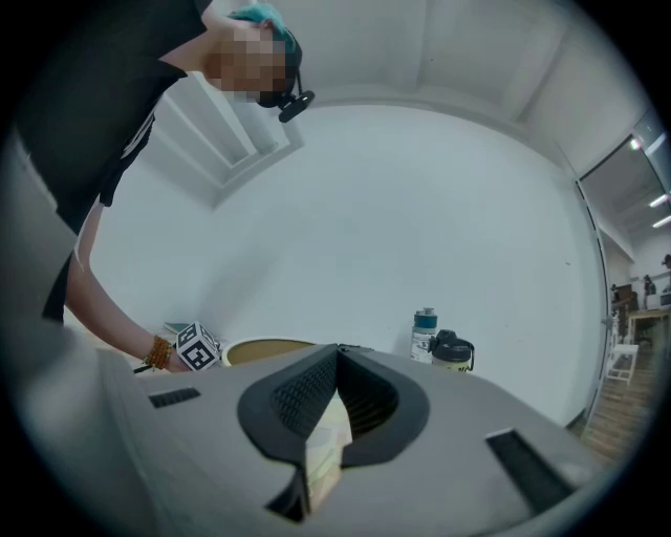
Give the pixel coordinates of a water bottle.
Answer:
(425,335)

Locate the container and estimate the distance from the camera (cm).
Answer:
[267, 349], 26.3 cm

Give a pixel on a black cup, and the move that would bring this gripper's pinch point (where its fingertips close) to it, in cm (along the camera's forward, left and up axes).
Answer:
[453, 351], offset (14.9, -24.7, -12.3)

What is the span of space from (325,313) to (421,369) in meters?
0.536

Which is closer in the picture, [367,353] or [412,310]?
[367,353]

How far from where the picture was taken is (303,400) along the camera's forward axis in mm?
67

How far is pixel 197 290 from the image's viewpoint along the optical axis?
2.278 feet

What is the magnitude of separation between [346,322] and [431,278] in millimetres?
367

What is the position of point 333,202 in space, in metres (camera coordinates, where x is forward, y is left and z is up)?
(0.686, 0.009, 0.286)

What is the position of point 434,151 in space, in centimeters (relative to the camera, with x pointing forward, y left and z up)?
(69.4, -56.1, 65.1)

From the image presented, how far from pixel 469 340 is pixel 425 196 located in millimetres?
642

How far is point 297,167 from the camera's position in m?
0.779

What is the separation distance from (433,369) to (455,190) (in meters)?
0.888

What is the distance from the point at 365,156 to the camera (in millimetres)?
734

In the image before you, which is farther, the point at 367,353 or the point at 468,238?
the point at 468,238

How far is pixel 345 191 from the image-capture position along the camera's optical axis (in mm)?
694

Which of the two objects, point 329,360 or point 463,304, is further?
point 463,304

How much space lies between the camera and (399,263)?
0.585 m

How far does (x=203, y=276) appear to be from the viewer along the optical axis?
70.6 cm

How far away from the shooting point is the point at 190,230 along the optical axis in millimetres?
695
